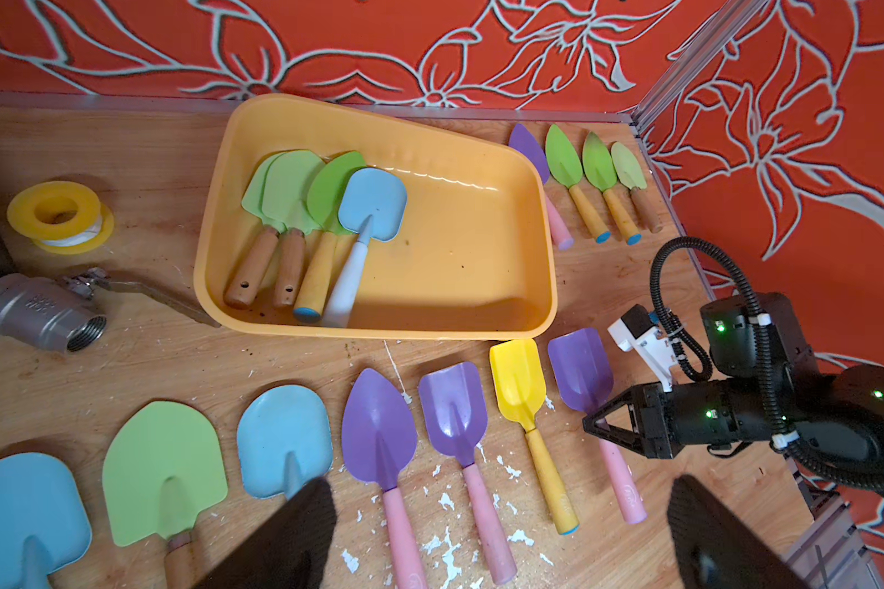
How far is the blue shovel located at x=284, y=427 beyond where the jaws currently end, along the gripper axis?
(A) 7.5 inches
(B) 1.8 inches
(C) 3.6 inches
A
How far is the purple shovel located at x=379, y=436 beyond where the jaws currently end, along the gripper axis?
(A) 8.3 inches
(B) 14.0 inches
A
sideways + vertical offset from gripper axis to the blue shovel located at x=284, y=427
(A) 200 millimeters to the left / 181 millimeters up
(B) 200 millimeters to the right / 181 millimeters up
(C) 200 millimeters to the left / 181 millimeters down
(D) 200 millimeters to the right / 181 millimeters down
C
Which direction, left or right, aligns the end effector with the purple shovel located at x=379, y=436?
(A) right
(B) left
B
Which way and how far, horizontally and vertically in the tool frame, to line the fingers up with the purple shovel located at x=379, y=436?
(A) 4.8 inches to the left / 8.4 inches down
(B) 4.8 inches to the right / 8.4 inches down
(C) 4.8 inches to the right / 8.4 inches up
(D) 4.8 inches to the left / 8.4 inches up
A
